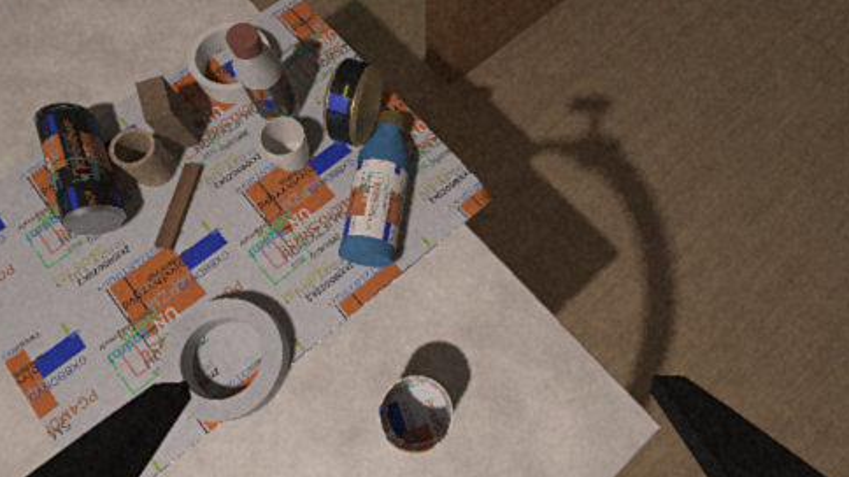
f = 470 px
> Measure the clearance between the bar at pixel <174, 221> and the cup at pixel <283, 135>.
7.7 cm
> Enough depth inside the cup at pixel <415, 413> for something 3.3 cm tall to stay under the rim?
yes
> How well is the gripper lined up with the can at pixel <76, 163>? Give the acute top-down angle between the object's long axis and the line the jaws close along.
66 deg
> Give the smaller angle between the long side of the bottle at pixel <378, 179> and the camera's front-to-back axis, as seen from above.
9 deg
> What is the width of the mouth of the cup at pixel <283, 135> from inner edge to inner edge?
4.3 cm
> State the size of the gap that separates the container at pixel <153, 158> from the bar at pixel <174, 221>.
1.1 cm
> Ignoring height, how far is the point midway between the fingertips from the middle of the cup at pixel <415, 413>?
1.5 cm
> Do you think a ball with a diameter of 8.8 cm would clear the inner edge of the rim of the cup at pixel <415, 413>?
no
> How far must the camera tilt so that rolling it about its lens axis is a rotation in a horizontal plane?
19 deg
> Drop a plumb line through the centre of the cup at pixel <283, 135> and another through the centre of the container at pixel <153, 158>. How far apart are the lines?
14.9 cm
